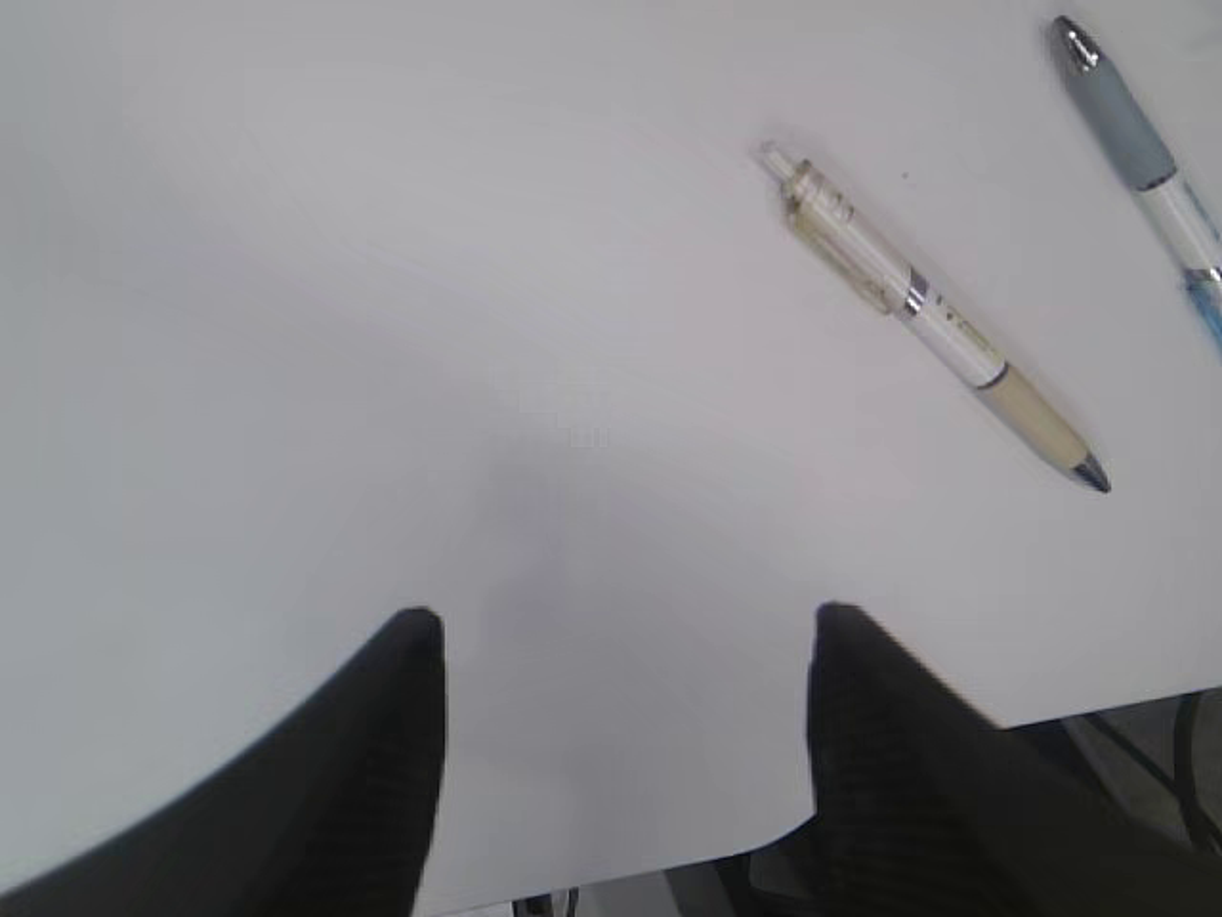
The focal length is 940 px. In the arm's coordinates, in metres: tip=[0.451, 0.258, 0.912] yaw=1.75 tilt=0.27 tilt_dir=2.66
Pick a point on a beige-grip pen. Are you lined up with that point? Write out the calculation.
Beige-grip pen: pixel (825, 218)
Going straight down, the gripper lands at: (534, 454)
Error right in the picture ≈ 0.080 m
Error up in the picture ≈ 0.067 m
Picture right, in the arm's axes = (cos(yaw), sin(yaw)) = (cos(1.75), sin(1.75)) = (-0.178, 0.984)
Picture up, in the arm's axes = (-sin(yaw), cos(yaw)) = (-0.984, -0.178)
Move = error right × picture right + error up × picture up = 0.080 × (-0.178, 0.984) + 0.067 × (-0.984, -0.178) = (-0.080, 0.067) m
Target = tip + move = (0.451, 0.258) + (-0.080, 0.067) = (0.371, 0.325) m
Distance to move = √((-0.080)² + 0.067²) = 0.104 m
Lined up (within 0.02 m)? 0.104 ≥ 0.02, so no
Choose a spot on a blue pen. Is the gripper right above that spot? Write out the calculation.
Blue pen: pixel (1135, 148)
Going straight down, the gripper lands at: (534, 454)
Error right in the picture ≈ 0.174 m
Error up in the picture ≈ 0.088 m
Picture right, in the arm's axes = (cos(yaw), sin(yaw)) = (cos(1.75), sin(1.75)) = (-0.178, 0.984)
Picture up, in the arm's axes = (-sin(yaw), cos(yaw)) = (-0.984, -0.178)
Move = error right × picture right + error up × picture up = 0.174 × (-0.178, 0.984) + 0.088 × (-0.984, -0.178) = (-0.118, 0.156) m
Target = tip + move = (0.451, 0.258) + (-0.118, 0.156) = (0.333, 0.414) m
Distance to move = √((-0.118)² + 0.156²) = 0.196 m
Lined up (within 0.02 m)? 0.196 ≥ 0.02, so no
